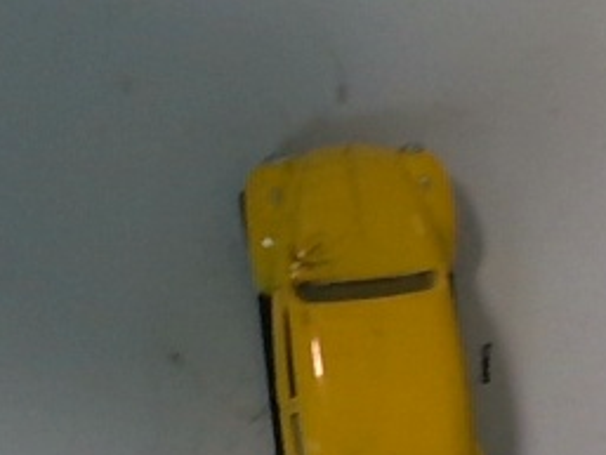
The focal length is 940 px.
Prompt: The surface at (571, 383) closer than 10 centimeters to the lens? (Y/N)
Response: N

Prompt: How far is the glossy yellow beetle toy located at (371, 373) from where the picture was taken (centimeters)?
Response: 18.8

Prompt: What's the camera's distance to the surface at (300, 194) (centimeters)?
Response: 20.2

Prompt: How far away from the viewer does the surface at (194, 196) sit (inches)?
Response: 9.4

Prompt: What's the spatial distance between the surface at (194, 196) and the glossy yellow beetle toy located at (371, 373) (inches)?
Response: 2.9

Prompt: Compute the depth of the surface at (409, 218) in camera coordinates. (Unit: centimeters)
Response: 20.1

